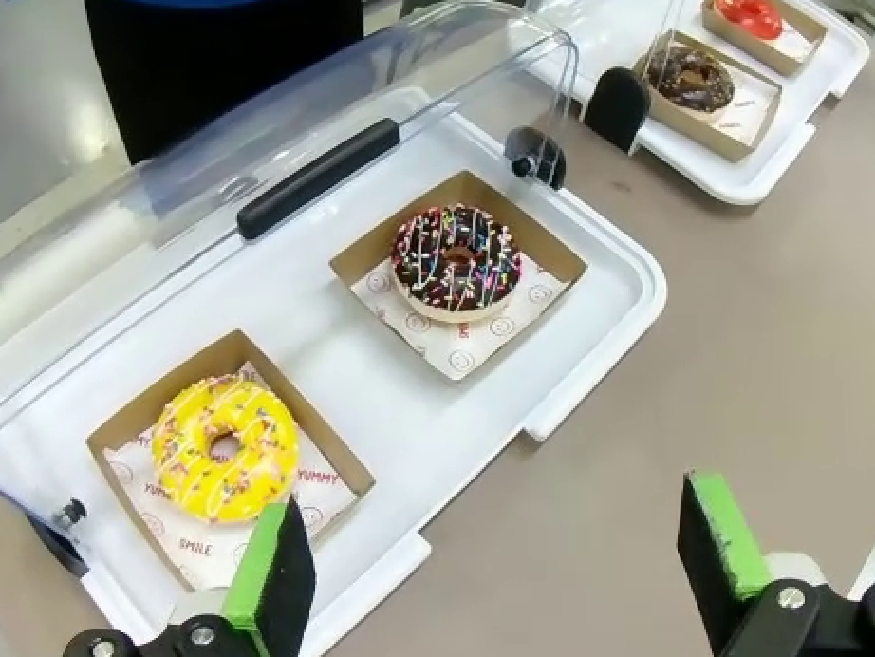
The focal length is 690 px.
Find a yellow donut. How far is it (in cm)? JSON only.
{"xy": [232, 490], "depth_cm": 38.1}
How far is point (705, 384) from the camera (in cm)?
50.2
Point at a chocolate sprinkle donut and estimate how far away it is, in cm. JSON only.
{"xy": [691, 78], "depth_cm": 65.4}
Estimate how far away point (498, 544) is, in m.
0.422
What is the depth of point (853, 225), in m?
0.616
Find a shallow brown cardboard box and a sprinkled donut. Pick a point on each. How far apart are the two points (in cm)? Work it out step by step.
Shallow brown cardboard box: pixel (228, 354), depth ≈ 44.0 cm
Sprinkled donut: pixel (456, 259), depth ≈ 48.9 cm
Offset in the image plane ≈ 16.5 cm
Depth offset = 48.9 − 44.0 = 4.9 cm
Distance = √(offset in the image plane² + depth offset²) = √(16.5² + 4.9²) = 17.2 cm
